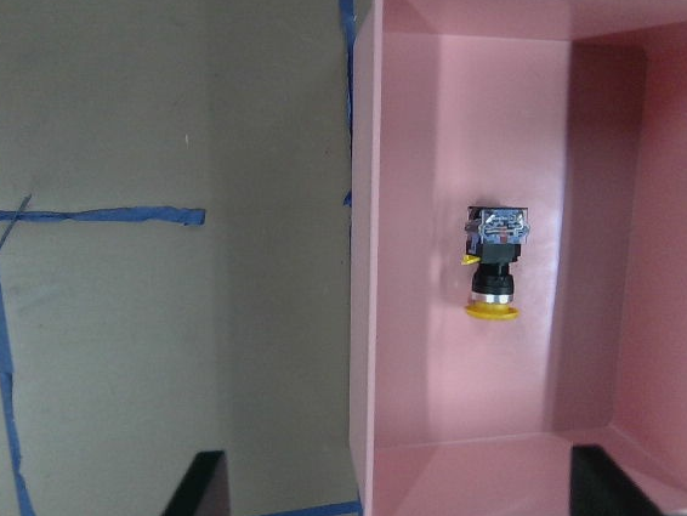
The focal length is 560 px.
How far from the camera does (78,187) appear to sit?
0.359 metres

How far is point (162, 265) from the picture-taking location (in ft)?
1.235

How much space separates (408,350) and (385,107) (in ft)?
0.574

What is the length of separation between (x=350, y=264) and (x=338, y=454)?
0.146 meters

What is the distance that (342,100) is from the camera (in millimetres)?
376

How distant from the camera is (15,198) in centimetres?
35.4

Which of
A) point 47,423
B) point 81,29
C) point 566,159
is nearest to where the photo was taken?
point 81,29

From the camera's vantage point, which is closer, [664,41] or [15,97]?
[15,97]

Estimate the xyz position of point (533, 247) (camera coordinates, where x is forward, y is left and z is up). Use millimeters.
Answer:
(418, -142, 8)

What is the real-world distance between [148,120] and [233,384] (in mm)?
187

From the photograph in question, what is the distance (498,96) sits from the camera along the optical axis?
0.392m

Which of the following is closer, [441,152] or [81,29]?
[81,29]

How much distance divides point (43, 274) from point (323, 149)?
7.83 inches

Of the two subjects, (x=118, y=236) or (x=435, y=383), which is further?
(x=435, y=383)

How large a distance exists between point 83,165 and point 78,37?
0.077 meters

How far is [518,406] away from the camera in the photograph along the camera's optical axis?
1.447ft

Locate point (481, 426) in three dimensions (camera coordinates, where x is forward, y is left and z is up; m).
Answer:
(0.438, -0.108, -0.132)

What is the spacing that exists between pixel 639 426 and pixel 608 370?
46 millimetres

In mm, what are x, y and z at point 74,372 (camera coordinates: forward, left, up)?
(379, 180, -76)

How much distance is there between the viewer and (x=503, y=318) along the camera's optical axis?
385 mm

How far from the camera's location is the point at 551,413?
1.467 feet

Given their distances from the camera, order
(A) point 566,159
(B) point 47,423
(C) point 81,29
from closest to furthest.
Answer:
(C) point 81,29, (B) point 47,423, (A) point 566,159

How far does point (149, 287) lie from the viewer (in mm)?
378
